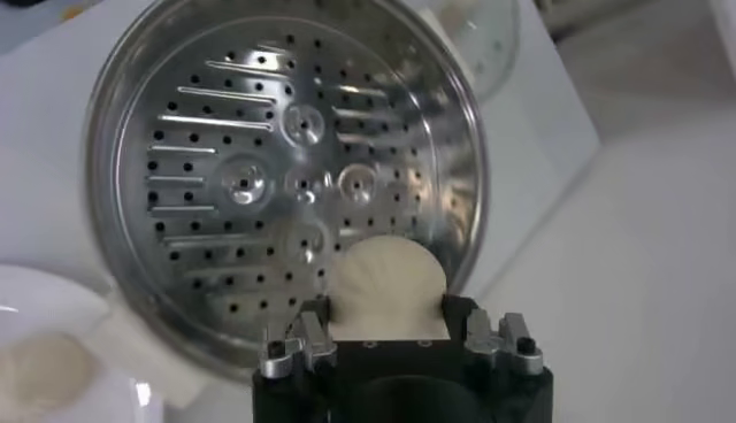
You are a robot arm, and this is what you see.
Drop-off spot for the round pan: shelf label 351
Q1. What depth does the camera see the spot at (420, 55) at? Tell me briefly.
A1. Close to 13.0 in.

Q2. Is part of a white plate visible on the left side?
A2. Yes, it is.

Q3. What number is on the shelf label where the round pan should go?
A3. Shelf label 351

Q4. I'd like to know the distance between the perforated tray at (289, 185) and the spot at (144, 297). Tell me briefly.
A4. I get 5.4 in.

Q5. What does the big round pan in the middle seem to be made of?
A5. It seems to be made of shiny metal, probably stainless steel.

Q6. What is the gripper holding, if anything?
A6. It seems to be holding a pale, rounded item that looks like a bun.

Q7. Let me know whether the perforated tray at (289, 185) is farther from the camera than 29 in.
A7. no

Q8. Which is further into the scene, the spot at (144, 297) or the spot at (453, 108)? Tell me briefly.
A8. The spot at (453, 108) is deeper.

